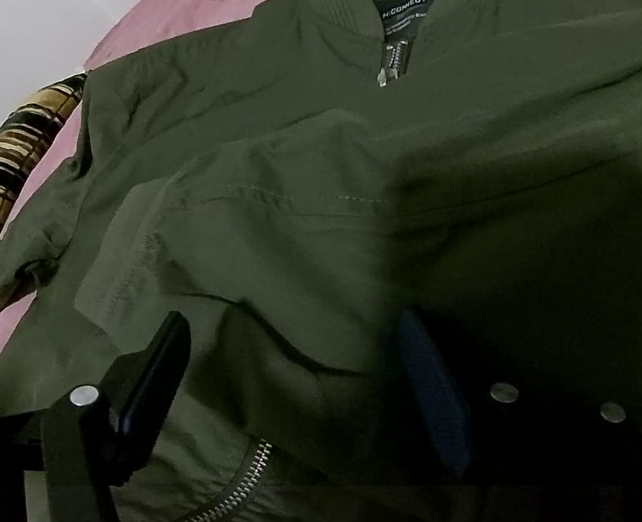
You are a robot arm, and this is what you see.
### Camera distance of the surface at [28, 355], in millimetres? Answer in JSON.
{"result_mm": 227}

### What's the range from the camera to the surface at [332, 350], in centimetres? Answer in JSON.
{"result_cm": 13.3}

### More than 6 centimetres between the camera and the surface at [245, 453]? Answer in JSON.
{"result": true}

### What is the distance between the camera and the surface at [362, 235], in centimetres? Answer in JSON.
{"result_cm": 13.6}

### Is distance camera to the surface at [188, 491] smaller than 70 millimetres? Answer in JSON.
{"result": false}

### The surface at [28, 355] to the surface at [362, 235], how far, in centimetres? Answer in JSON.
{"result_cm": 25.8}

